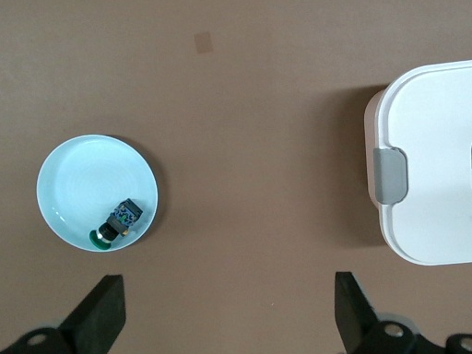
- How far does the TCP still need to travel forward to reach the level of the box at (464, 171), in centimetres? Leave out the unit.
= 24.0
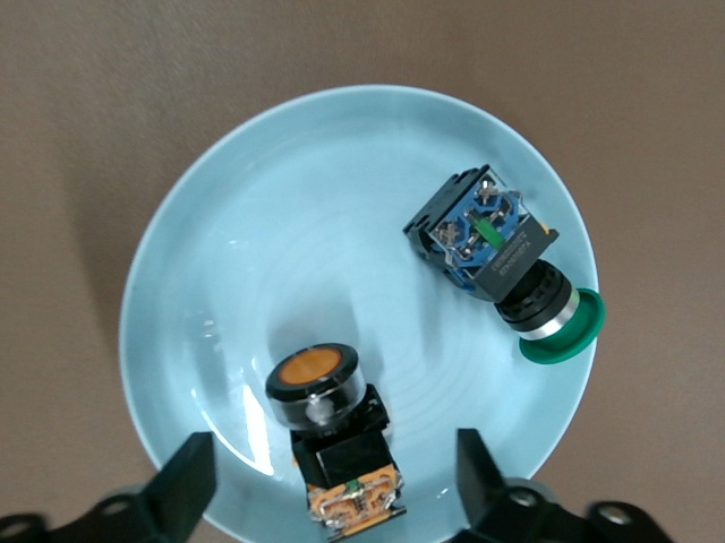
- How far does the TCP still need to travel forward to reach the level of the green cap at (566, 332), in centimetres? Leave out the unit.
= 1.1
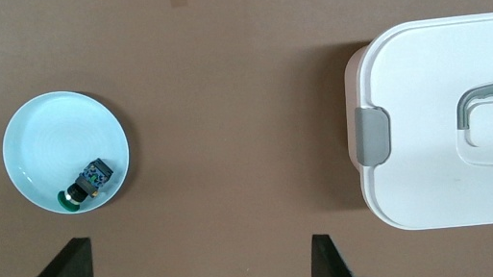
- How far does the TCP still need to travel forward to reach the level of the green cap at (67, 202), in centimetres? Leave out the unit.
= 37.0
